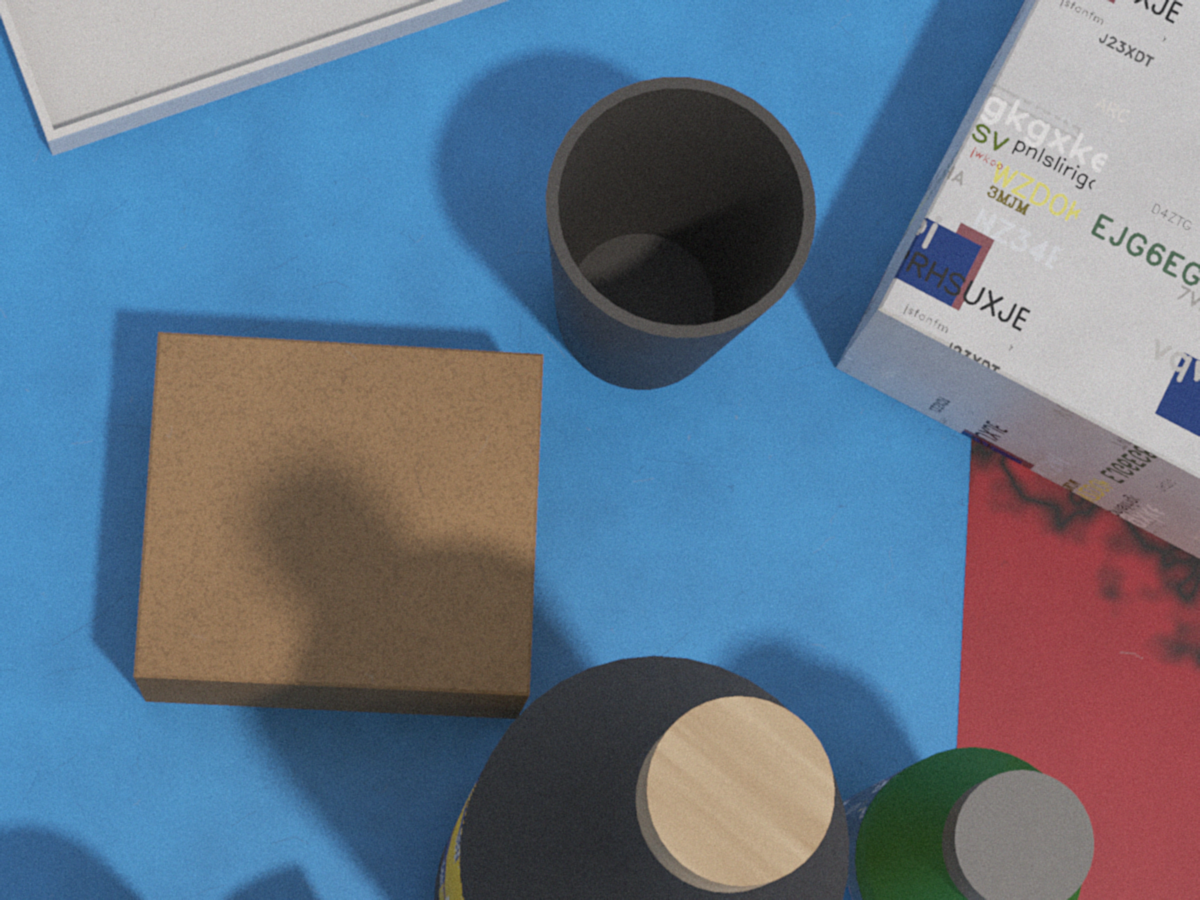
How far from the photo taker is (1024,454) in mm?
770

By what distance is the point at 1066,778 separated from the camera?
2.503ft

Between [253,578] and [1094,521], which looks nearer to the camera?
[253,578]

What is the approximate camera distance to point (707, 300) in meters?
0.778

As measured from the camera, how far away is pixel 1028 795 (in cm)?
60.6

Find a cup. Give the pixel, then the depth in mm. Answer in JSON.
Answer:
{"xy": [672, 227], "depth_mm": 773}

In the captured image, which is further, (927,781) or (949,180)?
(949,180)

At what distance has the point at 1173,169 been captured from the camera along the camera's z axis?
73.5 centimetres

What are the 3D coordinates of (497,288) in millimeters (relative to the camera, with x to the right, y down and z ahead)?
(-28, -44, 778)

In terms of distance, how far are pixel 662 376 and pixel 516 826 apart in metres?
0.228

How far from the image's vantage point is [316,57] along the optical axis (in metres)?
0.780

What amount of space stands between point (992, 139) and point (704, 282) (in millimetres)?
93

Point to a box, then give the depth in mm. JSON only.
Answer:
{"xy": [340, 527], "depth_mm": 710}

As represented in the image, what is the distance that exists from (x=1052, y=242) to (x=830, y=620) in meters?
0.119

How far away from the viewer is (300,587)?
705mm

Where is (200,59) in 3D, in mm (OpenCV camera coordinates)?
(-109, -107, 781)

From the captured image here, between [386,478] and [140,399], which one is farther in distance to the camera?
[140,399]

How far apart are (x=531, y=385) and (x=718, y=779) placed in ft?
0.921

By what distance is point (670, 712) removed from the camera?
533 millimetres
